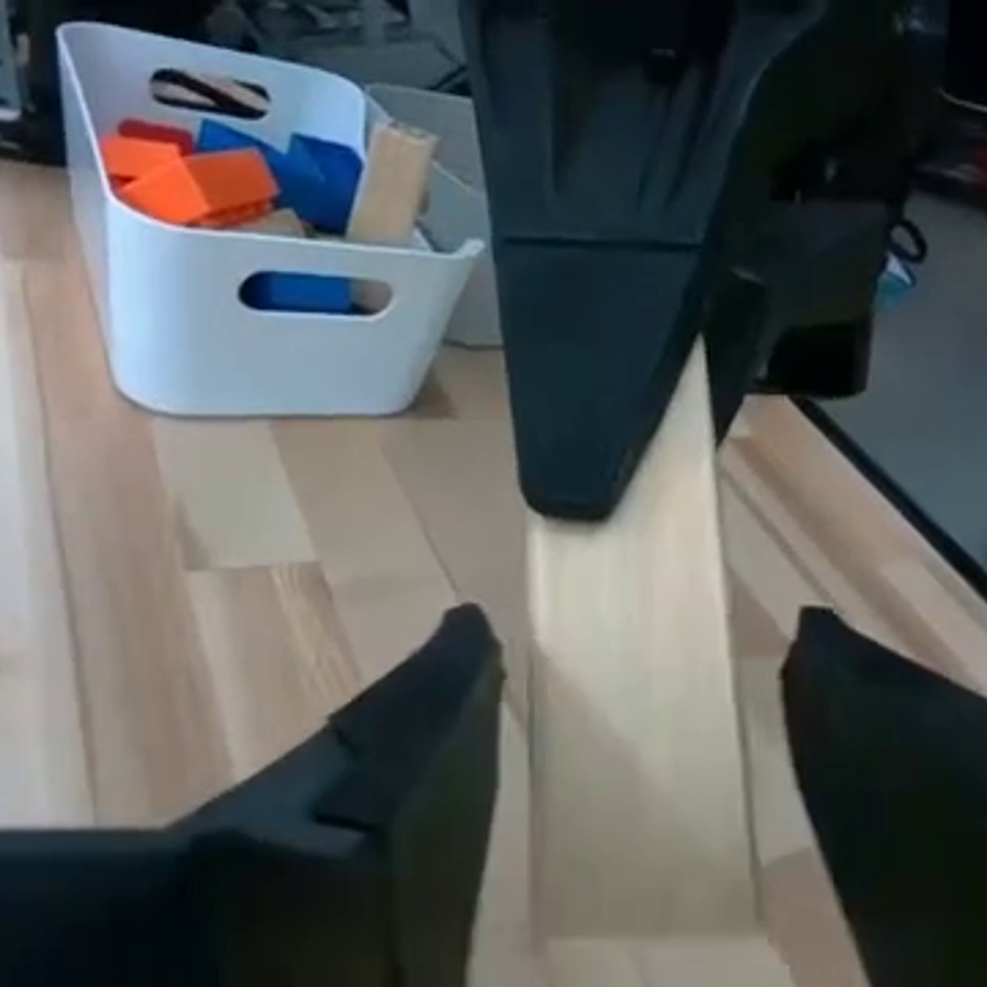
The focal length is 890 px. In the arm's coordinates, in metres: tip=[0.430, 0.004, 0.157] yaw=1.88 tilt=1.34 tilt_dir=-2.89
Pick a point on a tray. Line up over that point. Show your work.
Tray: pixel (261, 330)
Where the gripper would land: (638, 657)
Offset right in the picture ≈ -0.103 m
Offset up in the picture ≈ 0.224 m
Picture right, in the arm's axes = (cos(yaw), sin(yaw)) = (cos(1.88), sin(1.88)) = (-0.304, 0.953)
Picture up, in the arm's axes = (-sin(yaw), cos(yaw)) = (-0.953, -0.304)
Move = offset right * picture right + offset up * picture up = -0.103 * (-0.304, 0.953) + 0.224 * (-0.953, -0.304) = (-0.182, -0.166) m
Goal = tip + move = (0.430, 0.004) + (-0.182, -0.166) = (0.248, -0.162) m
Distance to move = sqrt((-0.182)^2 + (-0.166)^2) = 0.246 m
Lined up before moving (within 0.02 m)? 0.246 >= 0.02, so no
